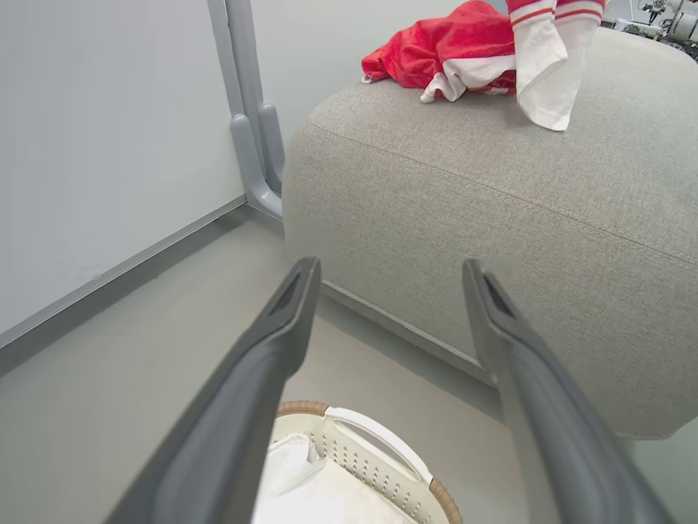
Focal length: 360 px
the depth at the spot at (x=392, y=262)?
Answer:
417 millimeters.
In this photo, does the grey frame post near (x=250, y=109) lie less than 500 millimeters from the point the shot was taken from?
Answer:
No.
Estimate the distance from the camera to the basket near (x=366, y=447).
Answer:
351 millimeters.
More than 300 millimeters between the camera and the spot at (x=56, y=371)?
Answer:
Yes.
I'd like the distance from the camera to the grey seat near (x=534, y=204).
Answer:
319 millimeters.
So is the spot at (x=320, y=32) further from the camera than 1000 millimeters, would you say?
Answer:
No.
